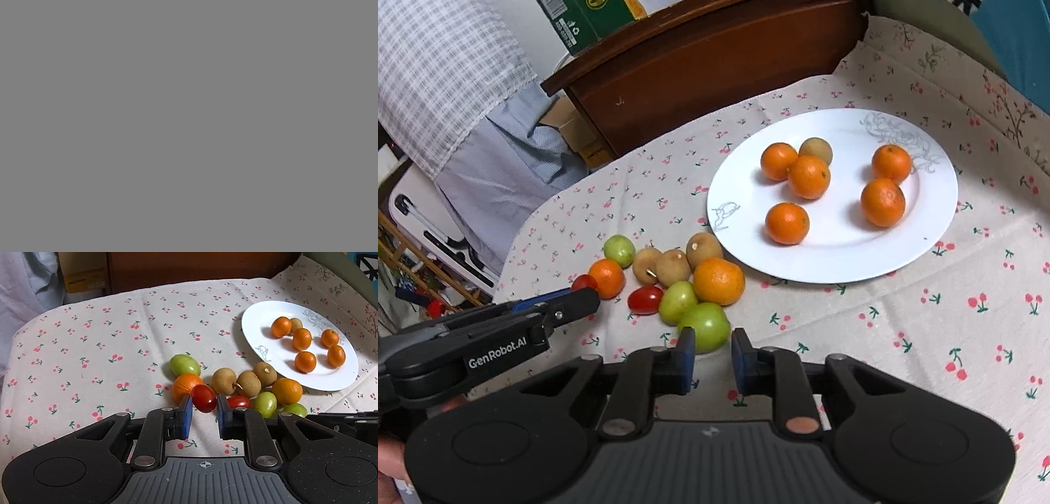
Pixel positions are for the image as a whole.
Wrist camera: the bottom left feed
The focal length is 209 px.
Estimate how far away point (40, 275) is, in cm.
38.5
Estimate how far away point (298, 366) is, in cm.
24.8
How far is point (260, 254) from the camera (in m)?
0.437
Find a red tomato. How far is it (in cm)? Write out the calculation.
Pixel: (203, 398)
Edges: (201, 384), (207, 413)
Size in the image = √((207 − 201)² + (413 − 384)²) = 30 px
Real size ≈ 2.2 cm
Distance from the camera = focal length × real size / size in the image = 209 × 2.2 / 30 = 15.3 cm
